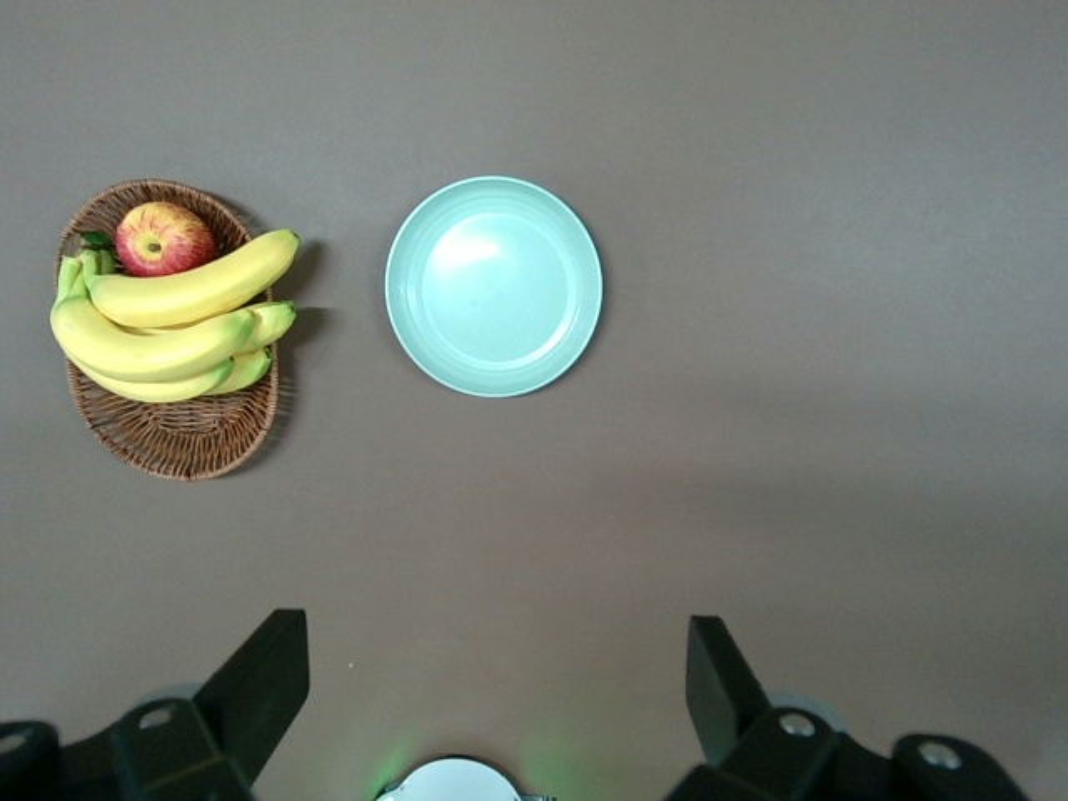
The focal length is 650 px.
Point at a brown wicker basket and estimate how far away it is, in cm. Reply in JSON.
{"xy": [202, 438], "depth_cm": 64.1}
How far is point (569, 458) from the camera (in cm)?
63.9
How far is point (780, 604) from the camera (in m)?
0.66
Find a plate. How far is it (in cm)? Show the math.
Pixel: (494, 266)
Edges: (493, 176), (493, 396)
Span in the image = 396 - 176 = 220 px
True span ≈ 19.8 cm
Depth = focal length * true span / span in the image = 650 * 19.8 / 220 = 58.5 cm
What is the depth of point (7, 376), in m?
0.65
